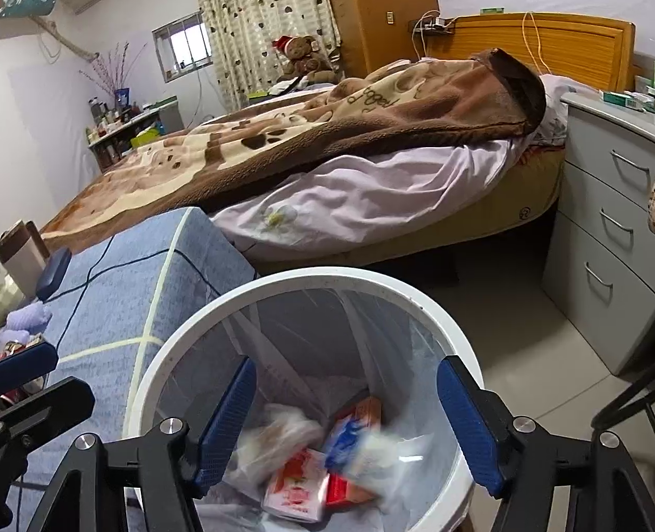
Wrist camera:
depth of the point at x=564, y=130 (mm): 535
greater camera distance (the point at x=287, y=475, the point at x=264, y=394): point at x=264, y=394
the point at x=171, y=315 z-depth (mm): 294
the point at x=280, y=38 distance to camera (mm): 2063
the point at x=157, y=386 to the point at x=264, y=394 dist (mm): 114
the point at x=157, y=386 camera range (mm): 206
